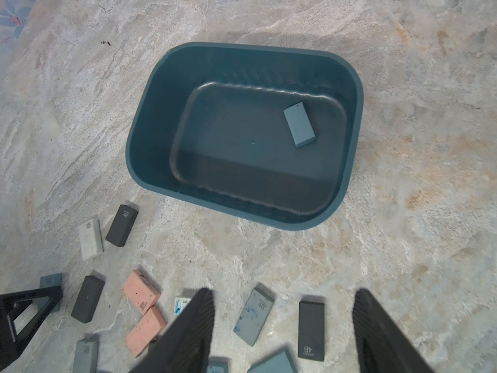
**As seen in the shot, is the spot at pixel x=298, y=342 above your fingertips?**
no

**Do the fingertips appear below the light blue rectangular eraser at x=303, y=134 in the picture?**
yes

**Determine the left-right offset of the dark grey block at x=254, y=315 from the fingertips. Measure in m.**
0.033 metres to the left

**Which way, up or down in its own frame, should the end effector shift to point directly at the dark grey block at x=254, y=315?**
down

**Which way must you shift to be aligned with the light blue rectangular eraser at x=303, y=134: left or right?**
right

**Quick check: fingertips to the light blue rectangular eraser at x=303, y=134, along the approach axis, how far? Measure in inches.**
roughly 8.4 inches

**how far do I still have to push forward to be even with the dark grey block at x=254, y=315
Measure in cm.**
roughly 10.7 centimetres

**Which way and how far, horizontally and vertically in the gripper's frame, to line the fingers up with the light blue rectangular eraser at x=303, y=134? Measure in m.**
0.017 metres to the right and 0.025 metres down

